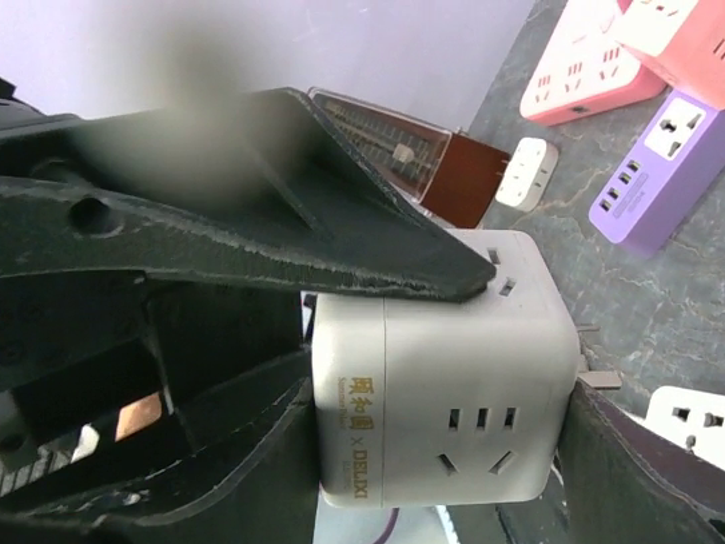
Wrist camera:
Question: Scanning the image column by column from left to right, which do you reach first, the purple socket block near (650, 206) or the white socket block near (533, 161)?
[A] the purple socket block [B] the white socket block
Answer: B

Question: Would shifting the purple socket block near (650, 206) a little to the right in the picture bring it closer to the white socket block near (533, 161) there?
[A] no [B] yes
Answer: A

